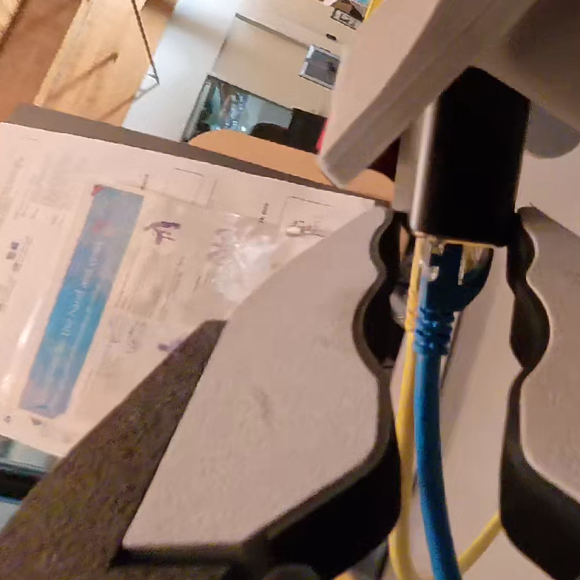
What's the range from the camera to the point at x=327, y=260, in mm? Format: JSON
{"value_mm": 109}
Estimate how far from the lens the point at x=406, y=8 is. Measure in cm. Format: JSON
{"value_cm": 8.7}
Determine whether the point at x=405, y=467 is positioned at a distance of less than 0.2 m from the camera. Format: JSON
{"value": false}
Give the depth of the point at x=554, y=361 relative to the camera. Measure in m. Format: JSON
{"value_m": 0.078}
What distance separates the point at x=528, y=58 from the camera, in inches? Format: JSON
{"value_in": 3.3}
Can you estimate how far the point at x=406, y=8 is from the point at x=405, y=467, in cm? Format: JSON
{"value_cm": 38.6}
